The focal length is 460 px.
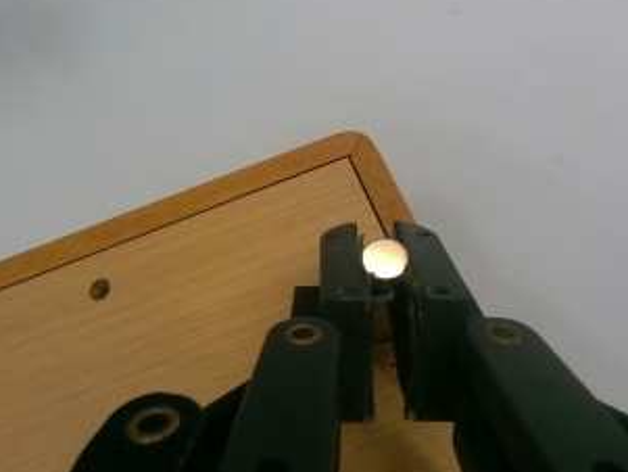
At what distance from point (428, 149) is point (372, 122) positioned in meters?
0.029

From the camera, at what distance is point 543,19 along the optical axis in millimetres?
235

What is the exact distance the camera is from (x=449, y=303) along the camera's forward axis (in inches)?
2.91

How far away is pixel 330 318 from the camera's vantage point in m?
0.077

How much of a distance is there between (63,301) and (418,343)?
0.120 meters

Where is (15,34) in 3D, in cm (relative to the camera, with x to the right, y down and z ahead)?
(-16.6, -11.2, 25.9)

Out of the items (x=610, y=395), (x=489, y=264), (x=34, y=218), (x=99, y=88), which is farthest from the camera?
(x=99, y=88)

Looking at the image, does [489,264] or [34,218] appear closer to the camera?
[489,264]

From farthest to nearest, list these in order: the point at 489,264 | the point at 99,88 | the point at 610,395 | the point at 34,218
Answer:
the point at 99,88
the point at 34,218
the point at 489,264
the point at 610,395

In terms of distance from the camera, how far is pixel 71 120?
223 mm

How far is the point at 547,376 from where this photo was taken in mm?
59

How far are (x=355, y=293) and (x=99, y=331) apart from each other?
0.092 meters

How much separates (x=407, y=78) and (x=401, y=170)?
0.058 m

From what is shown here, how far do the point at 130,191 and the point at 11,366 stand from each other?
0.282 ft

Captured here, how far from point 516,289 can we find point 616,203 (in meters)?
0.060

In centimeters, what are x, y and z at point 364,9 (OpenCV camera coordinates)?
(2.8, -12.6, 25.0)

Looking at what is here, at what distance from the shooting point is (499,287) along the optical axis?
6.29 inches

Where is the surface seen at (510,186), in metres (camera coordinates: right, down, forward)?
(0.080, -0.020, 0.181)

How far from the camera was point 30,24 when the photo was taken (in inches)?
10.39

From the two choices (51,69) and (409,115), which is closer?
(409,115)

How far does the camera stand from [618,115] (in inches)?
7.75

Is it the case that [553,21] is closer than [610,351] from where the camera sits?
No

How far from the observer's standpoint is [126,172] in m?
0.203
